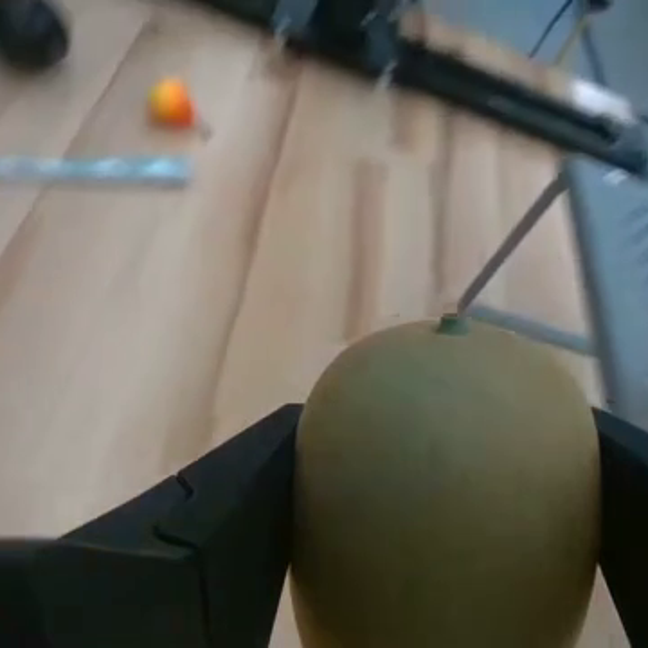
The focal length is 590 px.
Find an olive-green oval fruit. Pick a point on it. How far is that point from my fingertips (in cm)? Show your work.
Where the fingertips would meet: at (450, 426), depth ≈ 10.9 cm
Olive-green oval fruit: at (445, 542), depth ≈ 7.8 cm
Forward = object depth − fingertip depth = 7.8 − 10.9 = -3.1 cm
Right of the fingertips ≈ -0.4 cm
Down from the fingertips ≈ 1.0 cm
Straight-line distance = √(forward² + right² + down²) = √((-3.1)² + (-0.4)² + 1.0²) = 3.3 cm
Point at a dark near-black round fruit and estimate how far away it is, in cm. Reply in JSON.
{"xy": [26, 45], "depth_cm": 40.4}
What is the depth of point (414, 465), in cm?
7.9
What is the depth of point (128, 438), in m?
0.31
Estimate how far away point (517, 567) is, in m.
0.08
